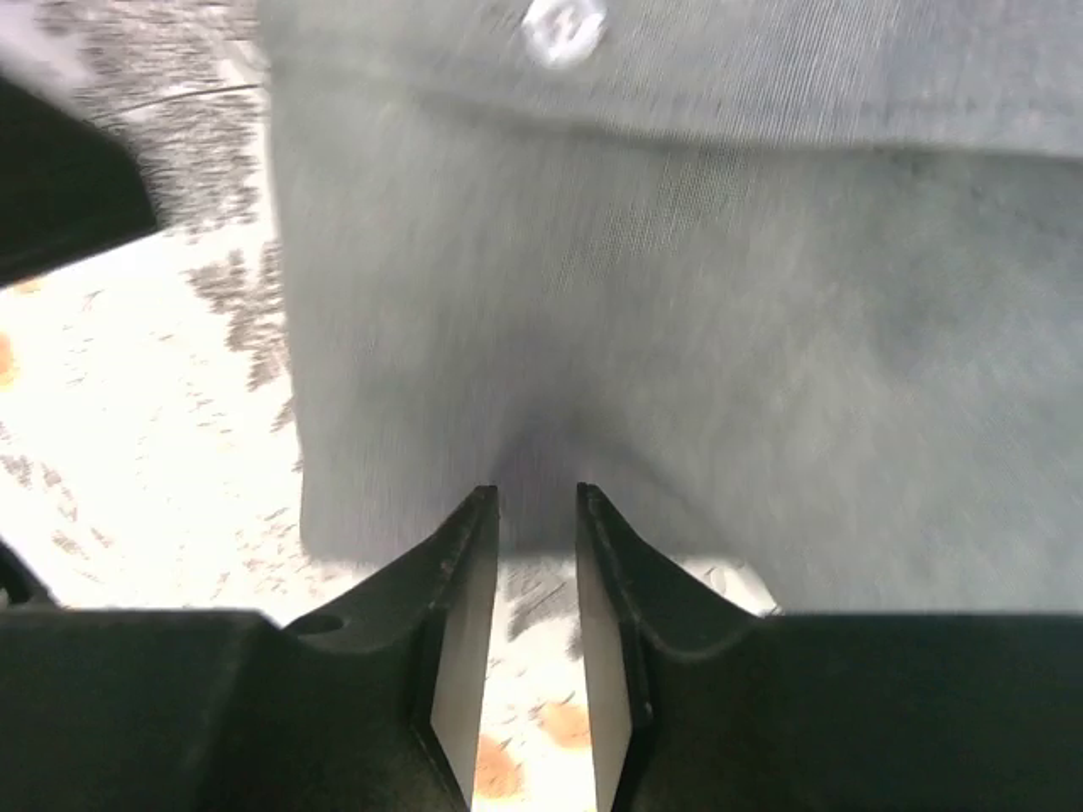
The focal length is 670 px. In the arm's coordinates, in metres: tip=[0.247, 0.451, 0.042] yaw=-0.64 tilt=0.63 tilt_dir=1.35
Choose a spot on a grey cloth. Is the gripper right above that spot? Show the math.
Grey cloth: pixel (742, 271)
Spot straight below the gripper: (560, 465)
Offset right in the image ≈ 0.039 m
Offset up in the image ≈ 0.049 m
Image right, in the arm's axes = (cos(yaw), sin(yaw)) = (cos(-0.64), sin(-0.64)) = (0.802, -0.597)
Image up, in the arm's axes = (-sin(yaw), cos(yaw)) = (0.597, 0.802)
Move = offset right · image right + offset up · image up = 0.039 · (0.802, -0.597) + 0.049 · (0.597, 0.802) = (0.061, 0.016) m
Target = tip + move = (0.247, 0.451) + (0.061, 0.016) = (0.308, 0.467) m
Distance to move = √(0.061² + 0.016²) = 0.063 m
Lined up (within 0.02 m)? 0.063 ≥ 0.02, so no
